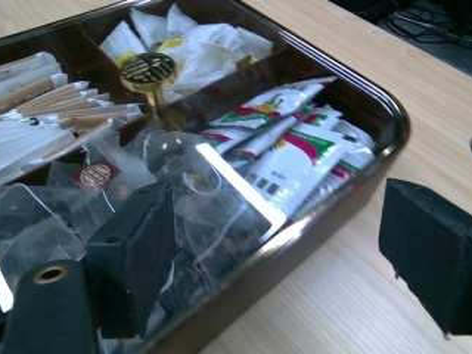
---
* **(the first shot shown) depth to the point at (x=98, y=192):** 7 inches.
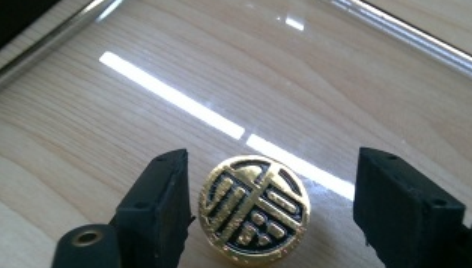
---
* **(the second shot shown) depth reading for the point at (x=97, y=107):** 6 inches.
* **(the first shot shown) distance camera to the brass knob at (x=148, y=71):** 7 inches.
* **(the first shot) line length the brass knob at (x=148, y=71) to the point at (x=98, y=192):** 3 inches.
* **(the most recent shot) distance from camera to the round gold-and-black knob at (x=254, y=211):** 4 inches.
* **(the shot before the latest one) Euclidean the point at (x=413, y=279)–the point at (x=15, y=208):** 7 inches.
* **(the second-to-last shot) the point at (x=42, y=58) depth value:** 10 inches.
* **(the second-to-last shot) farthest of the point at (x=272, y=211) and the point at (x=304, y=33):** The point at (x=304, y=33).
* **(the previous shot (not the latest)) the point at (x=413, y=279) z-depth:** 3 inches.
